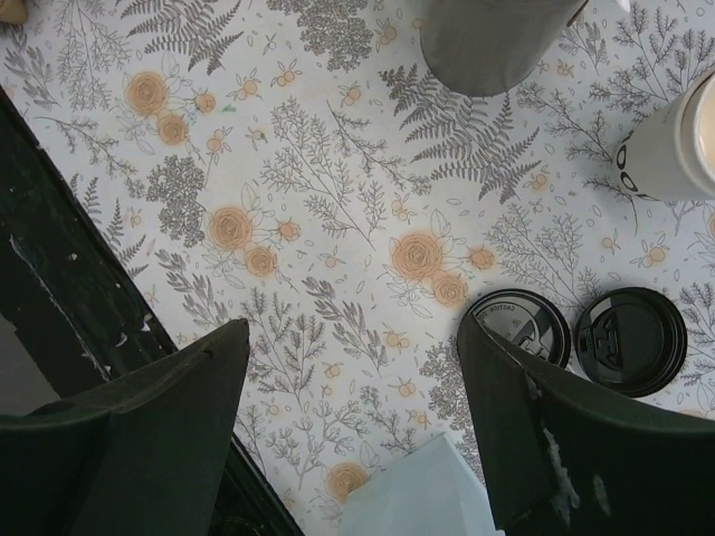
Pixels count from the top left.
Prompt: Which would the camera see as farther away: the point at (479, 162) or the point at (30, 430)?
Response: The point at (479, 162)

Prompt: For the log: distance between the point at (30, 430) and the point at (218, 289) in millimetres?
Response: 366 millimeters

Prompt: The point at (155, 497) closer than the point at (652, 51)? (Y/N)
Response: Y

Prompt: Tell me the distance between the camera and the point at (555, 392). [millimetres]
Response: 84 millimeters

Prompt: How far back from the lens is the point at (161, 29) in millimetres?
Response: 397 millimeters

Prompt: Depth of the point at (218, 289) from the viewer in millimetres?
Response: 407 millimeters

